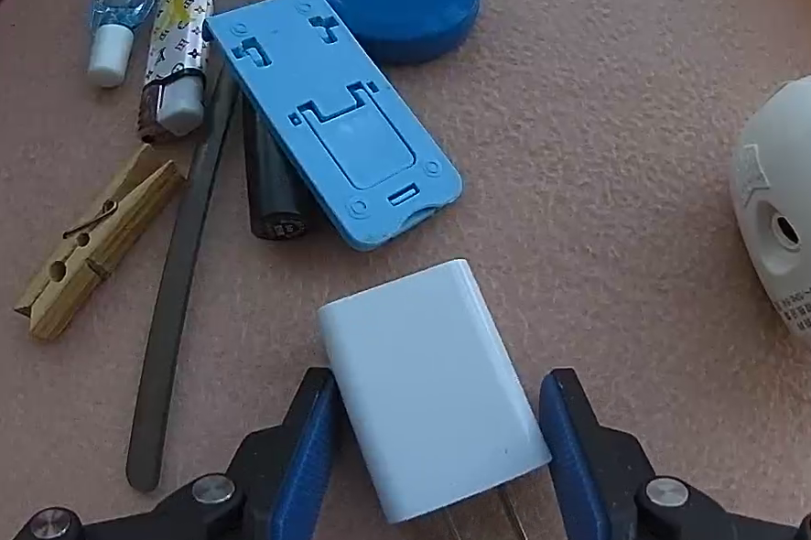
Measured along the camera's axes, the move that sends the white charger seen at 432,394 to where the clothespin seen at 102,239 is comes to 8.4 cm to the left, 3.0 cm up and 1.9 cm forward.
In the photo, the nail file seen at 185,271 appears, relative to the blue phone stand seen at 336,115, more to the left.
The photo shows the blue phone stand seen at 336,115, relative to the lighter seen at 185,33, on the right.
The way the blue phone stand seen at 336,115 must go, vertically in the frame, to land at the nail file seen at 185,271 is down.
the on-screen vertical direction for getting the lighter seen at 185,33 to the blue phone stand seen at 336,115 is down
